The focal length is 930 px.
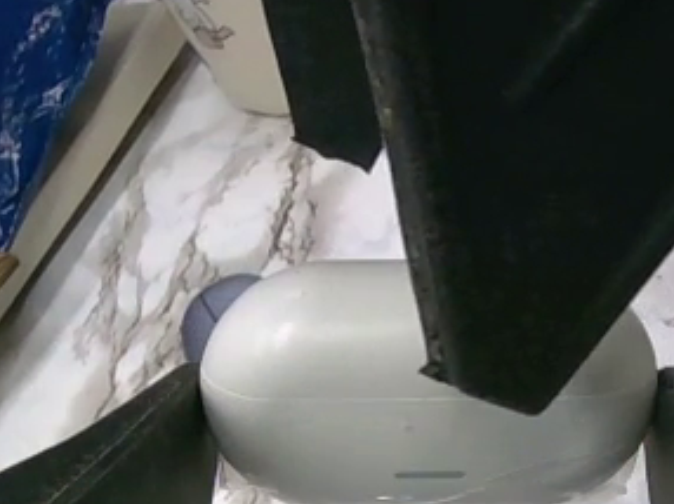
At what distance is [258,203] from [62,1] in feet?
0.482

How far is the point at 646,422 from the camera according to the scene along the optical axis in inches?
5.09

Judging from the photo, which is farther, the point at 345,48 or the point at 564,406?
the point at 345,48

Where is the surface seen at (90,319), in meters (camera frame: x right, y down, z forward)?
(-0.117, 0.033, 0.465)

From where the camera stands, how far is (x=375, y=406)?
0.416 feet

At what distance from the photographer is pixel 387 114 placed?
0.268ft

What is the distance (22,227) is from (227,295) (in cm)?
14.3

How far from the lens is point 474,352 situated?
9.4 cm

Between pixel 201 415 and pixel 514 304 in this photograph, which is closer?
pixel 514 304

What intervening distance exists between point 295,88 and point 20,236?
35.8 centimetres

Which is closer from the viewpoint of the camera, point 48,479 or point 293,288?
point 48,479

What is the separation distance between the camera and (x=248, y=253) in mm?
449

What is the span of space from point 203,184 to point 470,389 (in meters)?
0.409

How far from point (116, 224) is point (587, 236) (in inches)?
17.24

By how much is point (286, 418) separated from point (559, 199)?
0.191 ft

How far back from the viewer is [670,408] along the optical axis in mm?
125

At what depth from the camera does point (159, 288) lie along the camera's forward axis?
1.504ft

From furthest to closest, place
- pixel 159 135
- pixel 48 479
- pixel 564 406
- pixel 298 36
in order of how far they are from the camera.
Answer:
pixel 159 135, pixel 298 36, pixel 564 406, pixel 48 479

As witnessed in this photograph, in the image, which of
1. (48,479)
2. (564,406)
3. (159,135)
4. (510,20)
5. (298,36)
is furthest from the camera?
(159,135)

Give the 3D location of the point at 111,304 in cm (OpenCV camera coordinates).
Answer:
(-10.7, 2.6, 46.5)

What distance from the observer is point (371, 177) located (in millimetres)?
448

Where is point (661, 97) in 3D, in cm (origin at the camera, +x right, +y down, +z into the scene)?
(3.0, -1.4, 8.2)

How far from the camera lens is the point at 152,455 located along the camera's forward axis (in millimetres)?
119
